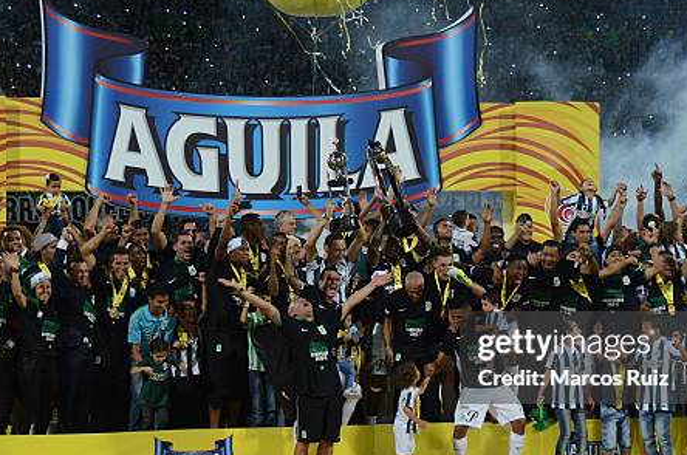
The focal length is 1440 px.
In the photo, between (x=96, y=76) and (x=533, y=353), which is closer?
(x=533, y=353)

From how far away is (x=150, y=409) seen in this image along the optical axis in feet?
34.3

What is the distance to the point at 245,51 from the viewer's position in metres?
26.3

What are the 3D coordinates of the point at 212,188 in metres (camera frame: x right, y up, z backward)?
(-1.22, 0.37, -13.47)

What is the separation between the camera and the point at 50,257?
10.4 meters

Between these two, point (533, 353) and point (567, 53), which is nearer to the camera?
point (533, 353)

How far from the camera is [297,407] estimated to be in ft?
31.4

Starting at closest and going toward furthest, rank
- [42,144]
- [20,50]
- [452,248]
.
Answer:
[452,248], [42,144], [20,50]

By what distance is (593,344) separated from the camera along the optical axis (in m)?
10.7

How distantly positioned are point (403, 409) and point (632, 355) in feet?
6.22

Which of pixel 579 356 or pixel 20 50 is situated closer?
pixel 579 356

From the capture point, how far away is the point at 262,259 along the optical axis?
10677 mm

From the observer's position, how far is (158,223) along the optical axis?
11.0 meters

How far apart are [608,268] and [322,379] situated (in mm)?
2516

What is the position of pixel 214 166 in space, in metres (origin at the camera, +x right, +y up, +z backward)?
(-1.20, 0.57, -13.38)

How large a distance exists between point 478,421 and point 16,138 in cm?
651

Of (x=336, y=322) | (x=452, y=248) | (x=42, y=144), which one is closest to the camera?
(x=336, y=322)

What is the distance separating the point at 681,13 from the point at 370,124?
16.0 meters

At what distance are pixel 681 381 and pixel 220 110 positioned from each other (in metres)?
5.10

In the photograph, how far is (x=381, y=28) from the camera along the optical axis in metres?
27.8

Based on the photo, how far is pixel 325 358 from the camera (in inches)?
379

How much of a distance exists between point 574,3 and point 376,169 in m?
16.8

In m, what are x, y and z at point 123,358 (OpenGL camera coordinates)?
(-1.62, -0.96, -10.61)
